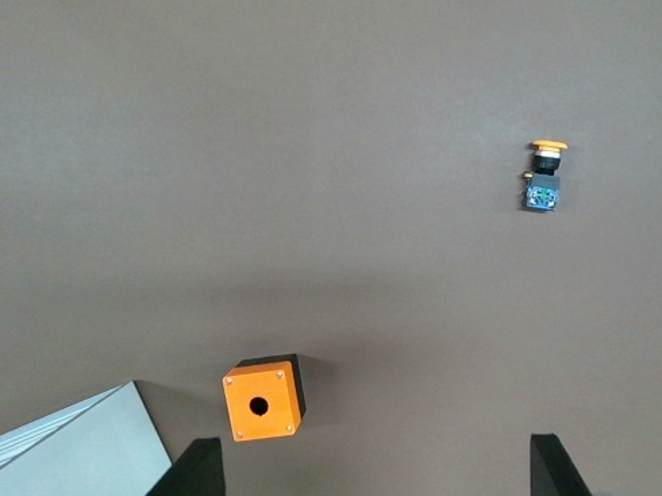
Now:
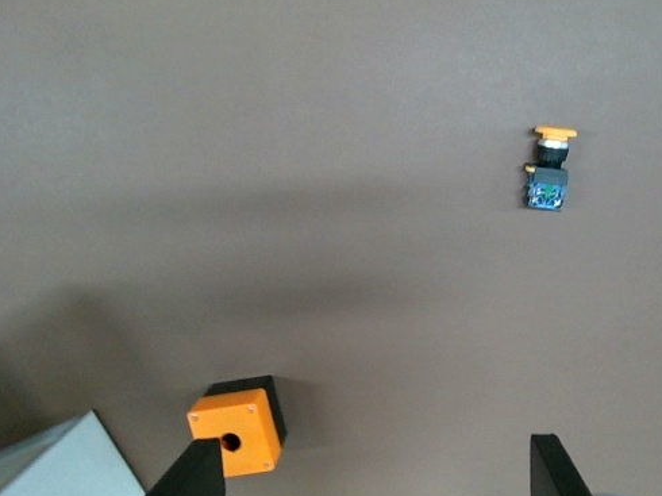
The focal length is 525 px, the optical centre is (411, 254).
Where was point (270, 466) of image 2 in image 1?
[292, 431]
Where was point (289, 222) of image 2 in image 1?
[322, 215]
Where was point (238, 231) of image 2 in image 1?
[277, 222]
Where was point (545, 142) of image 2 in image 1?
[540, 152]
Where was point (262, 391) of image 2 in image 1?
[289, 363]
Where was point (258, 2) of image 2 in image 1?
[309, 33]
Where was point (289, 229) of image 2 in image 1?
[321, 221]
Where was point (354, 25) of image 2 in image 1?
[386, 54]
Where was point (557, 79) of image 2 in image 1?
[551, 103]
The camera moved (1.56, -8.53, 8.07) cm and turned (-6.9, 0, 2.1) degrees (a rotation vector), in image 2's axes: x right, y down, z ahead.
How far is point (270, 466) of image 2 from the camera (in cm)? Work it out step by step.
Same point in image 1: (292, 431)
Lens distortion: small
With the camera's turn undone = (292, 431) rotated by (6.9, 0, -2.1) degrees = (301, 367)
Disparity in y = 367 - 466 = -99 px
Pixels from centre = 367 - 254 = 113 px
Depth = (focal length * move down - pixels from centre * move ahead) / disparity = (525 * (-8.53) - 113 * 8.07) / (-99) = (-4478.25 - 911.91) / (-99) = -5390.16 / (-99) = 54.4 cm
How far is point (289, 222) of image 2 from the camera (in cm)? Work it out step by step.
Same point in image 1: (322, 215)
Lens distortion: small
With the camera's turn undone = (322, 215) rotated by (6.9, 0, -2.1) degrees = (318, 154)
Disparity in y = 154 - 222 = -68 px
Pixels from centre = 154 - 254 = -100 px
Depth = (focal length * move down - pixels from centre * move ahead) / disparity = (525 * (-8.53) - (-100) * 8.07) / (-68) = (-4478.25 - (-807)) / (-68) = -3671.25 / (-68) = 54.0 cm
